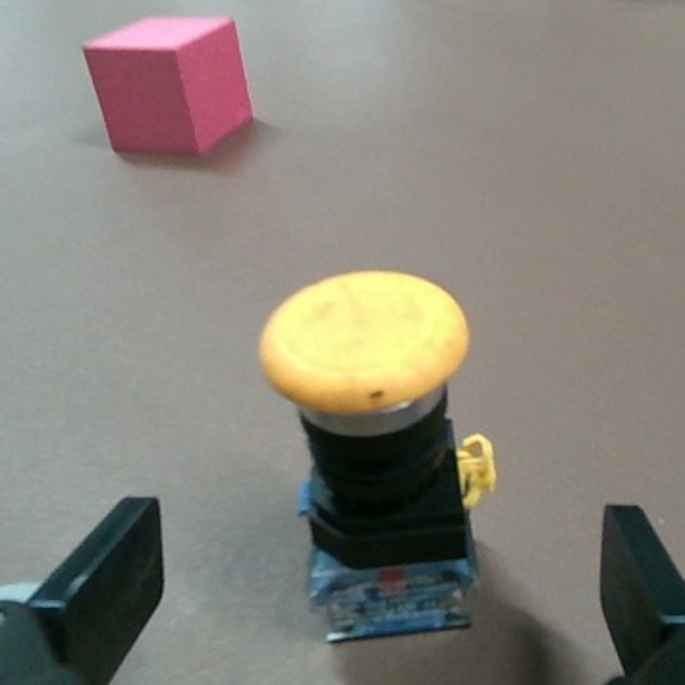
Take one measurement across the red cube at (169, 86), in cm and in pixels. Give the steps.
Real span ≈ 8.0 cm
Edge pixels: (100, 101), (243, 72)
Span in pixels = √((243 - 100)² + (101 - 72)²) = 146 px
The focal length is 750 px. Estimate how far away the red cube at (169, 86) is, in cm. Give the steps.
Distance = focal length · real span / span in pixels = 750 · 8.0 / 146 = 41.1 cm
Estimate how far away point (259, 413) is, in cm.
23.0
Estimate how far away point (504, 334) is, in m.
0.256
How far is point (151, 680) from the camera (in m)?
0.161
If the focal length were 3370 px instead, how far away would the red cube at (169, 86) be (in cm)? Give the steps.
Distance = focal length · real span / span in pixels = 3370 · 8.0 / 146 = 184.7 cm
